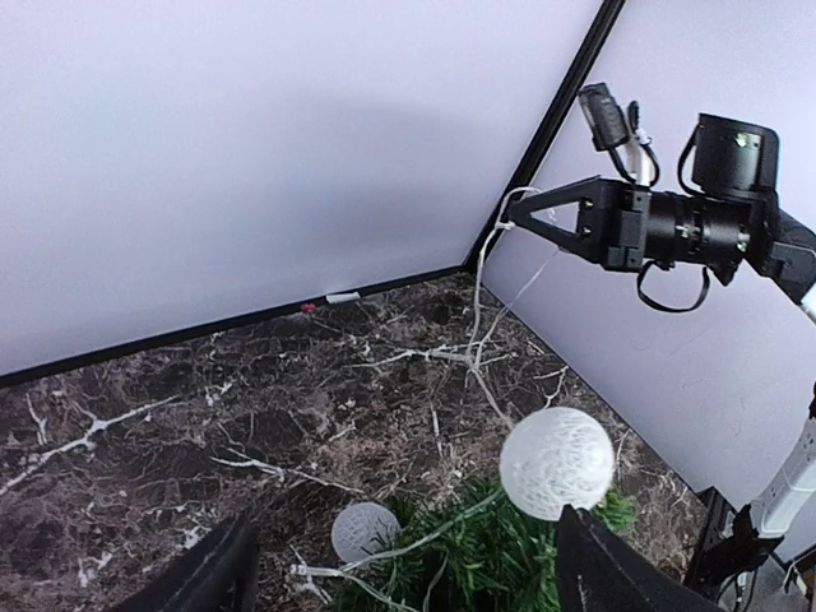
**How much does the wrist need to advance for the fingertips to be even with the fluffy white ornament at (x=556, y=462)?**
Roughly 2.4 inches.

**How far must I translate sideways so my jaws align with the fluffy white ornament at (x=556, y=462)?**
It comes to 2.5 inches right.

